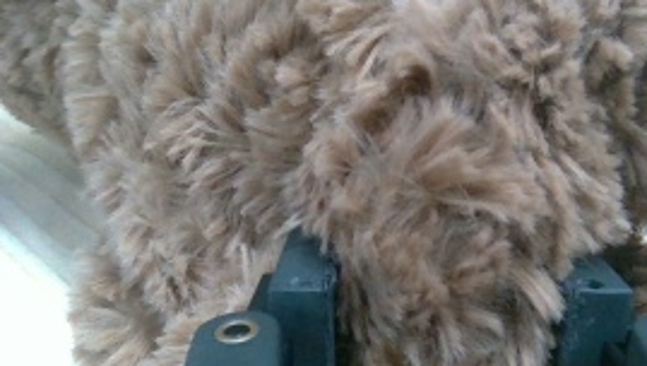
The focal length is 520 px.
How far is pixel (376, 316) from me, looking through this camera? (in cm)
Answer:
8.1 centimetres.
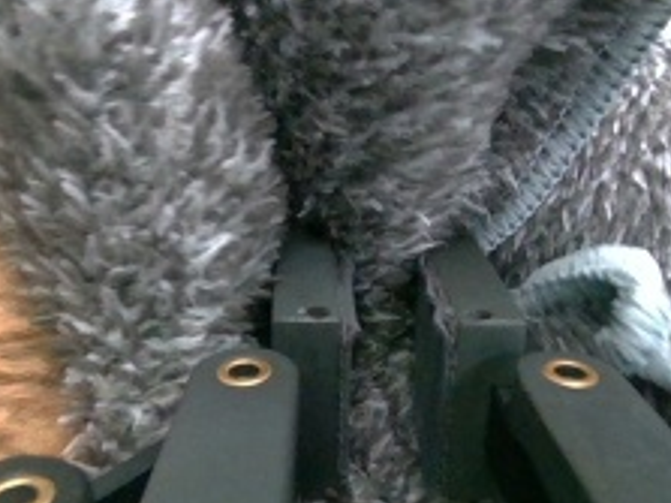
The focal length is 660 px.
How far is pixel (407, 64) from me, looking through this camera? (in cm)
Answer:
9.7 centimetres.
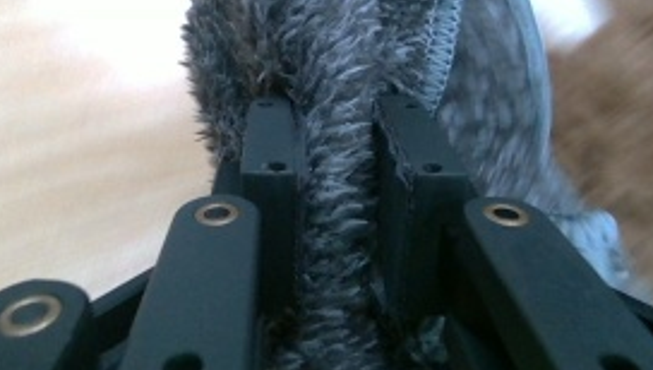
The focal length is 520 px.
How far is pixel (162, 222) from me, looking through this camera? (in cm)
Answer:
21.7 centimetres.
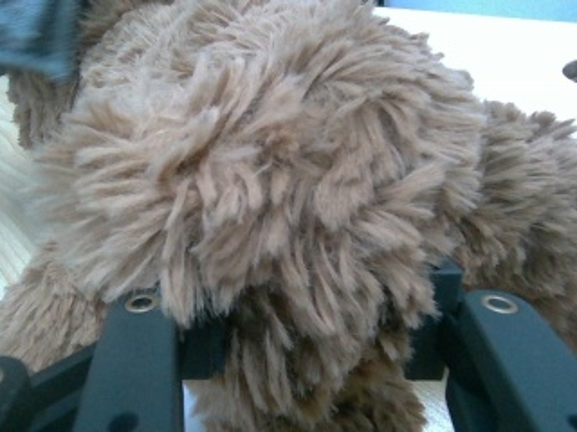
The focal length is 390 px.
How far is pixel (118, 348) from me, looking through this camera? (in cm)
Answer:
5.9 centimetres.
